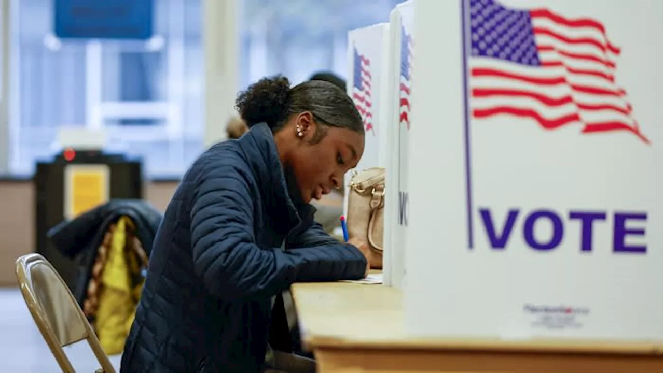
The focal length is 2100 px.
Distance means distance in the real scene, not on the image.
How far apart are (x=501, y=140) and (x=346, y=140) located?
1.36 m

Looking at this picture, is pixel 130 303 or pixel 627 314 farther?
pixel 130 303

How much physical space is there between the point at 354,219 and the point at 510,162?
2.27 m

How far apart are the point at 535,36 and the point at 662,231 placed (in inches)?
13.5

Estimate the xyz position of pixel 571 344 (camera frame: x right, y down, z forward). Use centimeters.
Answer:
(34, 23, 303)

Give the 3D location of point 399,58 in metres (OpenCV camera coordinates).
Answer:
(0.14, -0.26, 4.33)

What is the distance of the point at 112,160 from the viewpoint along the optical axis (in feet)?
43.3

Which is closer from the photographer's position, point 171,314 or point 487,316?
point 487,316

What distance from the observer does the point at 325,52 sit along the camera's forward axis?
1577 cm

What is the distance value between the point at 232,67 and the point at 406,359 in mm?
12100

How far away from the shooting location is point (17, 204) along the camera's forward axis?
14.8 meters

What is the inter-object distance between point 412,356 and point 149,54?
12647 mm

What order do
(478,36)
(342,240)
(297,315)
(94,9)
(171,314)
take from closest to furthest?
(478,36), (297,315), (171,314), (342,240), (94,9)

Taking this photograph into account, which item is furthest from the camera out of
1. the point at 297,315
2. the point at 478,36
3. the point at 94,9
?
the point at 94,9

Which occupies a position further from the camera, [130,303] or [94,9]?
[94,9]

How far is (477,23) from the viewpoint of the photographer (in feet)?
9.96

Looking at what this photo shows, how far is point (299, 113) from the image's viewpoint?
14.7ft

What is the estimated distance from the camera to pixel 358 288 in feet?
13.7

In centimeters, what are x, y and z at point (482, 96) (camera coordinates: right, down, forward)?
(22, -13, 304)

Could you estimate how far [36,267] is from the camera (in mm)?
4426

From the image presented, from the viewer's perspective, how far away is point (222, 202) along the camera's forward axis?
3849 mm

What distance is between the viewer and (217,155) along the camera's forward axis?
4.14 meters

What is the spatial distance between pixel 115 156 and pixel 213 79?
1.92 meters
